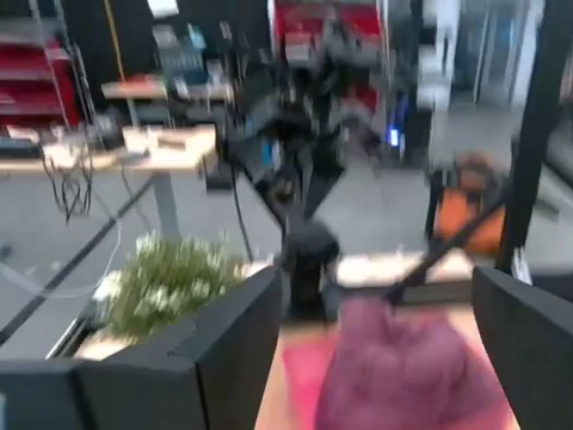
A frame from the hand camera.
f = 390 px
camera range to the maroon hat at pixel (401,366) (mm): 409
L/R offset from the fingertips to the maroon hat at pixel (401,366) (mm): 50 to the right
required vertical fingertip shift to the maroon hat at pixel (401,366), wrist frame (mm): 232 down
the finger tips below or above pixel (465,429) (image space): above
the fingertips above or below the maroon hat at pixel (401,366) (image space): above
